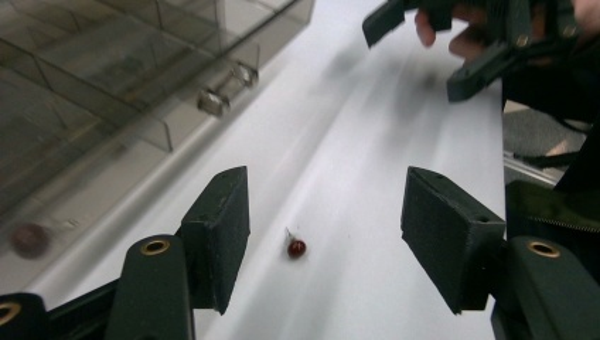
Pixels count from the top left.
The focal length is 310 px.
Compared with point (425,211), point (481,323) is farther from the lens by 3 inches.
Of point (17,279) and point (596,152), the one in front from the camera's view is point (17,279).
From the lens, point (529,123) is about 55 inches away.
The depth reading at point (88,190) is 4 inches.
